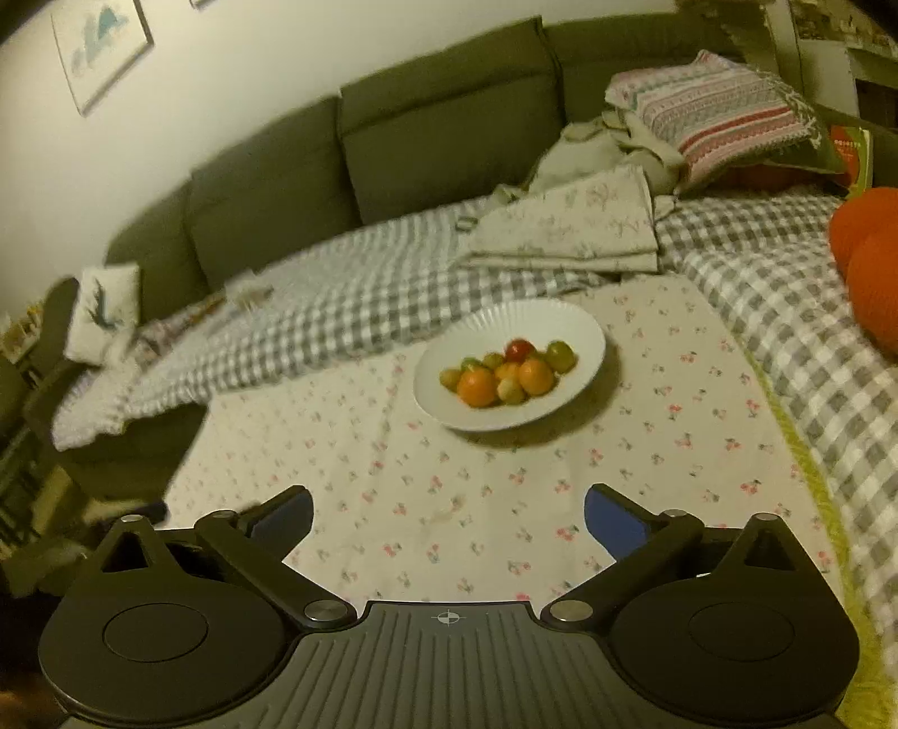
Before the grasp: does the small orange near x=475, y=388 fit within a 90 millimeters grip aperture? yes
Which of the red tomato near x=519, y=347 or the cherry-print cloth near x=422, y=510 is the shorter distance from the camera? the cherry-print cloth
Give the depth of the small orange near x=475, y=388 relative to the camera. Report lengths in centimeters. 41.3 centimeters
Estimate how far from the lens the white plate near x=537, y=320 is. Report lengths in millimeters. 485 millimeters
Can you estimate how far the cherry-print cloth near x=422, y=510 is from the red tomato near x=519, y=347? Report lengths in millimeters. 199 millimeters
